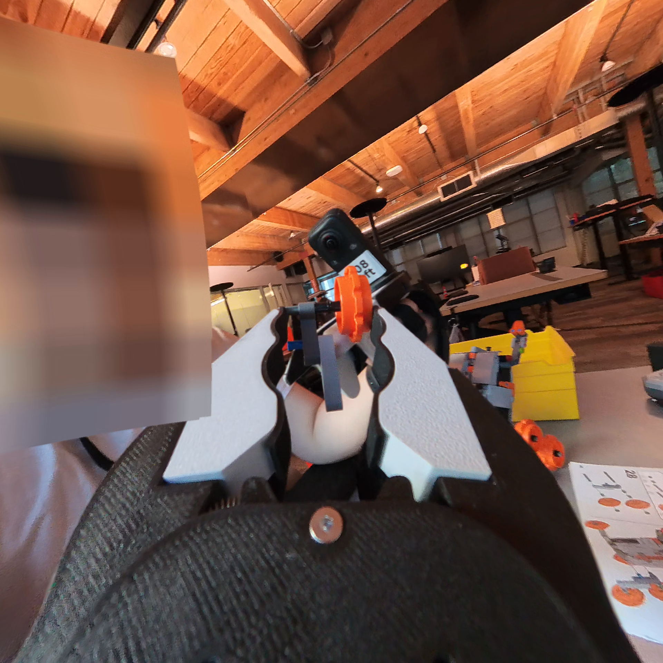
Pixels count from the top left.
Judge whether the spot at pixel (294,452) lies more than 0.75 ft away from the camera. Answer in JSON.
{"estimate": true}
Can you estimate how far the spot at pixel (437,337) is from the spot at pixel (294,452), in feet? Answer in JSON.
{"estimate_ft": 1.1}
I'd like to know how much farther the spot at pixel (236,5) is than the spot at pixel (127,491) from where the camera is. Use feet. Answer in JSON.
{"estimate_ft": 6.1}
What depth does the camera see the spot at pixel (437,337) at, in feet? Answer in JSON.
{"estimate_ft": 0.8}
